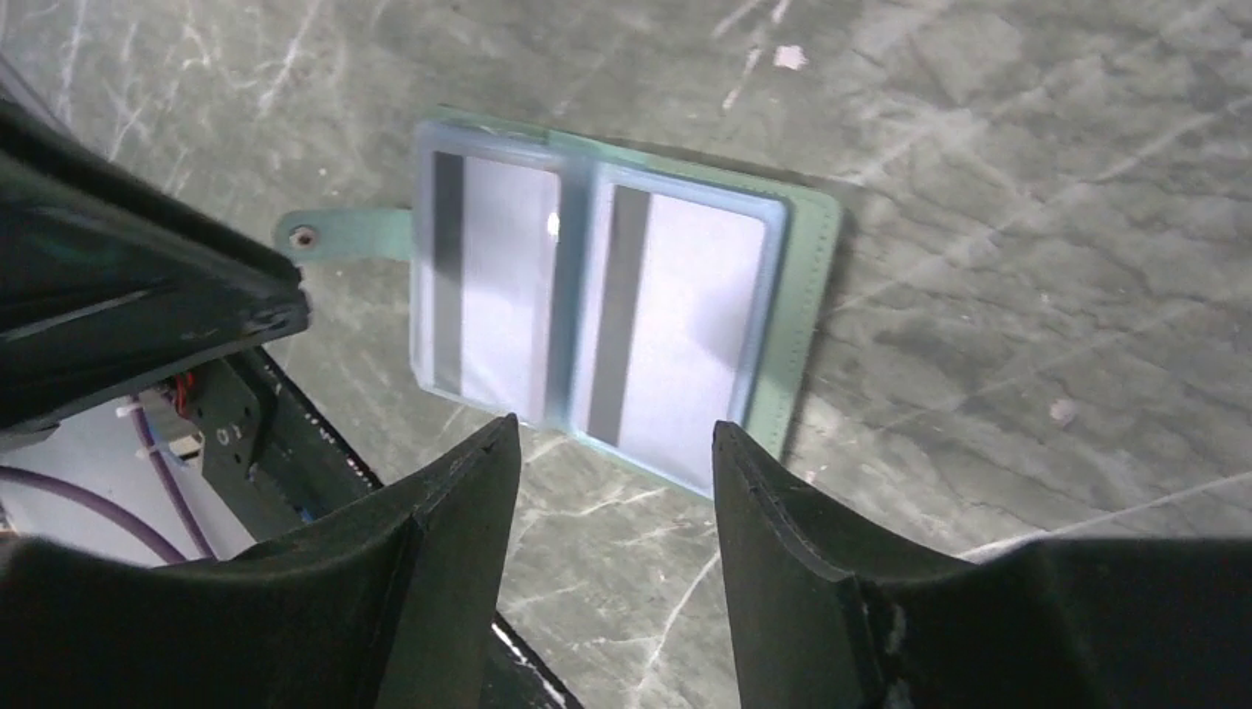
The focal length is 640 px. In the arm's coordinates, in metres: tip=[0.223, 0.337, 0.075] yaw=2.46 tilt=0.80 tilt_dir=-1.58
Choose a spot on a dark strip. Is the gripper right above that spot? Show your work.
Dark strip: pixel (632, 200)
Spot straight below the gripper: (715, 374)
Error right in the image ≈ -0.027 m
Error up in the image ≈ 0.050 m
Image right, in the arm's axes = (cos(yaw), sin(yaw)) = (cos(2.46), sin(2.46)) = (-0.777, 0.630)
Image up, in the arm's axes = (-sin(yaw), cos(yaw)) = (-0.630, -0.777)
Move = error right · image right + error up · image up = -0.027 · (-0.777, 0.630) + 0.050 · (-0.630, -0.777) = (-0.011, -0.056) m
Goal = tip + move = (0.223, 0.337) + (-0.011, -0.056) = (0.212, 0.281) m
Length of the move = √((-0.011)² + (-0.056)²) = 0.057 m
Lined up (within 0.02 m)? 0.057 ≥ 0.02, so no
